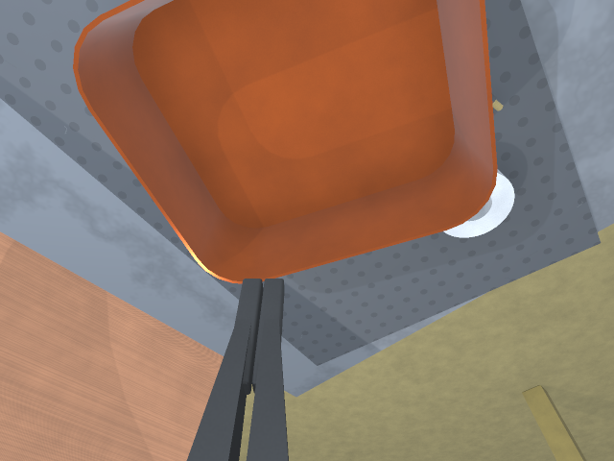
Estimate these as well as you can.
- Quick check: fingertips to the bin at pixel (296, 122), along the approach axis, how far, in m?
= 0.196
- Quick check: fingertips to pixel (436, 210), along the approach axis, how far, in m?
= 0.138
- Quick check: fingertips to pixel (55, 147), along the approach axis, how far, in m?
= 0.200
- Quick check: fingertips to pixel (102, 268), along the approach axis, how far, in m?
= 0.191
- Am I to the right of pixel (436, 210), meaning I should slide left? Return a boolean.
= False
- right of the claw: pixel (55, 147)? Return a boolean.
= False
